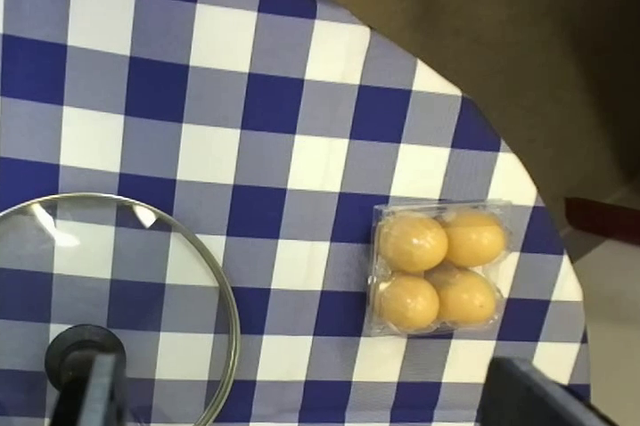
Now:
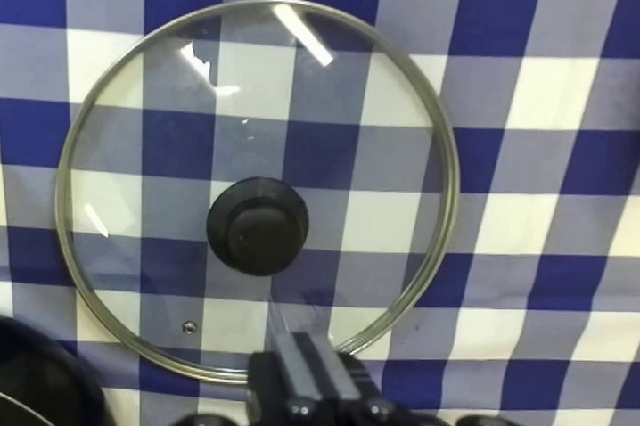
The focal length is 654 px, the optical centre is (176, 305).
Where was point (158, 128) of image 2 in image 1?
[6, 283]
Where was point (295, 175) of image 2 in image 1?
[117, 319]
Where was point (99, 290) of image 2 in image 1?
out of view
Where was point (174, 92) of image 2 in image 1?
[20, 255]
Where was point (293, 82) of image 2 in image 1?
[113, 251]
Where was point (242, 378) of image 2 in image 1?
out of view
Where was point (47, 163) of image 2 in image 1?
out of view
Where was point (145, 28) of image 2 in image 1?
out of view
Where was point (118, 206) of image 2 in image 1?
out of view
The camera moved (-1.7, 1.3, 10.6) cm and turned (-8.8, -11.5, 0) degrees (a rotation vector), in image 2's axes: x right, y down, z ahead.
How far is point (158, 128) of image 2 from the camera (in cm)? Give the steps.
Match in image 1: (6, 283)
Lens distortion: small
With the camera's turn undone = (6, 283) rotated by (8.8, 11.5, 0) degrees = (139, 183)
Parallax in y = 183 − 128 = 55 px
Pixels from centre = 183 − 305 = -122 px
Depth = (focal length × move down − pixels from centre × move ahead) / parallax = (654 × 1.3 − (-122) × 10.6) / 55 = (850.2 − (-1293.2)) / 55 = 2143.4 / 55 = 39.0 cm
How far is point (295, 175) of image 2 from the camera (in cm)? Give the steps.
Match in image 1: (117, 319)
Lens distortion: small
With the camera's turn undone = (117, 319) rotated by (8.8, 11.5, 0) degrees = (249, 218)
Parallax in x = 249 − 295 = -46 px
Pixels from centre = 249 − 176 = 73 px
Depth = (focal length × move right − pixels from centre × move ahead) / parallax = (654 × (-1.7) − 73 × 10.6) / (-46) = (-1111.8 − 773.8) / (-46) = -1885.6 / (-46) = 41.0 cm
